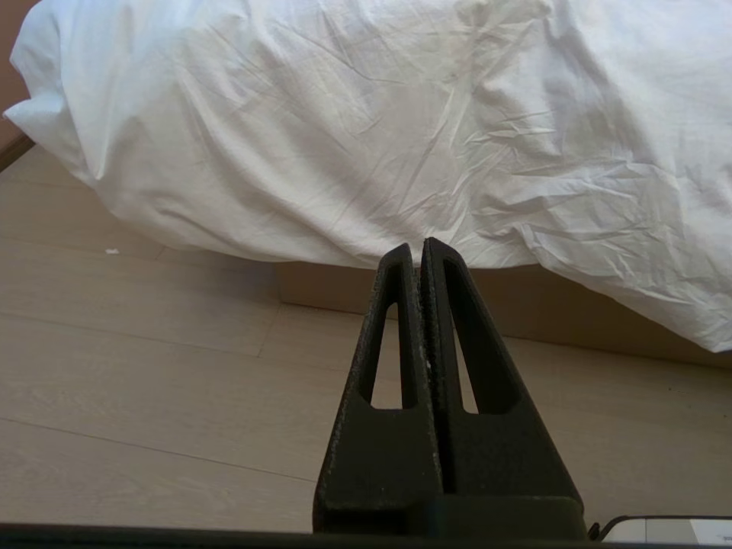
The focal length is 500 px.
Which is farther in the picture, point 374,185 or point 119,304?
point 119,304

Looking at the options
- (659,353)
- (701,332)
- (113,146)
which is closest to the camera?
(701,332)

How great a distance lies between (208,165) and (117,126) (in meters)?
0.11

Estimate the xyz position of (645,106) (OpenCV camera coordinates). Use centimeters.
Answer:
(25.6, -15.4, 45.3)

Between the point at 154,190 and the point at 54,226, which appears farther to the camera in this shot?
the point at 54,226

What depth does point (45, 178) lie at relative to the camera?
1.32 m

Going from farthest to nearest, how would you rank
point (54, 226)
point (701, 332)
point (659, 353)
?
point (54, 226), point (659, 353), point (701, 332)

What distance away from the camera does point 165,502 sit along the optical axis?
0.74 meters

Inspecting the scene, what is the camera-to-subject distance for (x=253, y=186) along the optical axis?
600 millimetres

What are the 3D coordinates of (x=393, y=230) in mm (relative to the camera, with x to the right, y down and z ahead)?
(33, -52, 604)

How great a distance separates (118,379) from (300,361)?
0.32m

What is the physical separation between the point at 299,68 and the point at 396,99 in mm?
109

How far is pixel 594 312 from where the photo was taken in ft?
2.75

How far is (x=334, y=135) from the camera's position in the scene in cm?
55.6

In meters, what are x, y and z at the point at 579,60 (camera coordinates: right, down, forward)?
(0.204, -0.204, 0.473)

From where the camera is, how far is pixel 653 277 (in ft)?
1.66

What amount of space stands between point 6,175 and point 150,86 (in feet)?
3.44

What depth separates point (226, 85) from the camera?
1.826 feet

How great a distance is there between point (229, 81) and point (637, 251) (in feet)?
1.54

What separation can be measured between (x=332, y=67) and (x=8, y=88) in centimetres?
125.4

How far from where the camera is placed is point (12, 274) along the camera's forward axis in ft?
3.54

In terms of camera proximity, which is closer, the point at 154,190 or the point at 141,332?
the point at 154,190

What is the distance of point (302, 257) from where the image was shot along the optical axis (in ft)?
2.15
